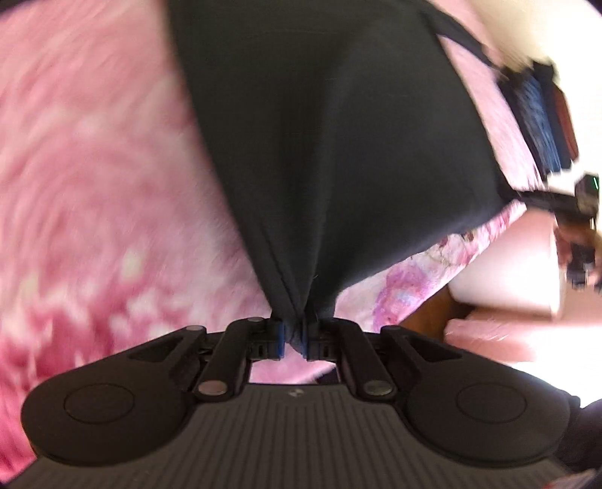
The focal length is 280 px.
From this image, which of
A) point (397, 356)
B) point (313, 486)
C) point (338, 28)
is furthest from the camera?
point (338, 28)

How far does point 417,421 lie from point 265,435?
1.23 inches

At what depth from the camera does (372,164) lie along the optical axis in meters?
0.18

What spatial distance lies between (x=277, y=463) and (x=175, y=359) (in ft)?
0.14

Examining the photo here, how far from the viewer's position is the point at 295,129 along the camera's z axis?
0.499ft

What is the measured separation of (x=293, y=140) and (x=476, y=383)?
145 mm

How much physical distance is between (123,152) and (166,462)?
0.455ft

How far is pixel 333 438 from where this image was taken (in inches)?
1.77

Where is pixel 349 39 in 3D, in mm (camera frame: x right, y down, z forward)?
(39, -165, 174)

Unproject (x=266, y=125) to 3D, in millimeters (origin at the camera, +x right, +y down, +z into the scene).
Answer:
(-19, -69, 146)

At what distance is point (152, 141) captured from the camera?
0.13 m

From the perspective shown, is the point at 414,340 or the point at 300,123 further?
the point at 300,123

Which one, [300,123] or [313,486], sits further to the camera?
[300,123]

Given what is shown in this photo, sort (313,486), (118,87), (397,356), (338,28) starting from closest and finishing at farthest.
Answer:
(313,486) < (397,356) < (118,87) < (338,28)

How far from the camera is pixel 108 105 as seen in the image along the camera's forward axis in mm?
111

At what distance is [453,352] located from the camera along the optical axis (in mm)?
72

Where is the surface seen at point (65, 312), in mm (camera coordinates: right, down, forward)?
(-117, 32, 100)

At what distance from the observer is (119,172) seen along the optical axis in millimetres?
117

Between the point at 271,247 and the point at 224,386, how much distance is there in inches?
3.48

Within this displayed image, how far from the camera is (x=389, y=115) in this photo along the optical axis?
0.632 feet

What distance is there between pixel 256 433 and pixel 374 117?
0.20m

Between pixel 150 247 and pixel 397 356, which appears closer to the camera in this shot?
pixel 397 356

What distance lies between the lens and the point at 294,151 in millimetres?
153
